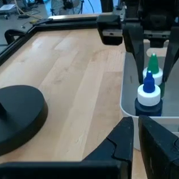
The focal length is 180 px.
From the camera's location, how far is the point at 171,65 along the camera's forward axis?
23.4 centimetres

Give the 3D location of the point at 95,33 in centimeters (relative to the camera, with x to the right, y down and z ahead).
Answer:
(2.2, -19.5, 64.0)

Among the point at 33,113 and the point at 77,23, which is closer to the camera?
the point at 33,113

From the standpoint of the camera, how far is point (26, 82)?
46.4cm

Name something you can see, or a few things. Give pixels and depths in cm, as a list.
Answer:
- blue-tipped food coloring bottle [149,95]: 20.3 cm

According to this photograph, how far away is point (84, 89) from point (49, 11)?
12.695 ft

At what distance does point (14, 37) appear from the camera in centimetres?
69.8

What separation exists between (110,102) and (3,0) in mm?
4469

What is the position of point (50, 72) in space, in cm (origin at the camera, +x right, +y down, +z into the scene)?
(-9.4, -4.3, 48.2)

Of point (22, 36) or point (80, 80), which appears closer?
point (80, 80)

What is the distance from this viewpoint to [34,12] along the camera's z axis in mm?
3935

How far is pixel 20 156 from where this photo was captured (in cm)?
29.9

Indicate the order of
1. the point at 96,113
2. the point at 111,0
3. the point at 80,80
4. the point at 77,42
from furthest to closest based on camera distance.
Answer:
the point at 111,0 → the point at 77,42 → the point at 80,80 → the point at 96,113

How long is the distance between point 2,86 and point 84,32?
13.01 inches

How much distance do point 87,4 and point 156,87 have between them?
348.2cm

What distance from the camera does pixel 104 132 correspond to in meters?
0.302

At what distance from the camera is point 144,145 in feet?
0.290

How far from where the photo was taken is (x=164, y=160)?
0.062 meters
